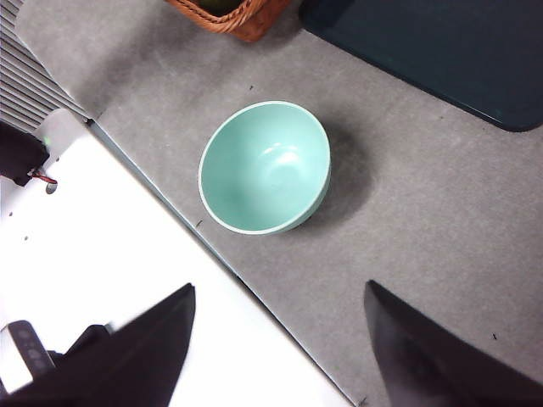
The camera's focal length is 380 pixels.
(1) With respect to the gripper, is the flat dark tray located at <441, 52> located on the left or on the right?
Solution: Right
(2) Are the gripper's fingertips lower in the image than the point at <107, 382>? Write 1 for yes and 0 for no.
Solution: 0
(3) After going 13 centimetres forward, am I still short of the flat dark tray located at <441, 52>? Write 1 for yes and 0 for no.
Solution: 1
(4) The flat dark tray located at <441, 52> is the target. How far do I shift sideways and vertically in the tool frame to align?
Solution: Right by 14.6 centimetres, up by 7.3 centimetres
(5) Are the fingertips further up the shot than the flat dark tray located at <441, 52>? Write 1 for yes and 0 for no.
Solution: 0
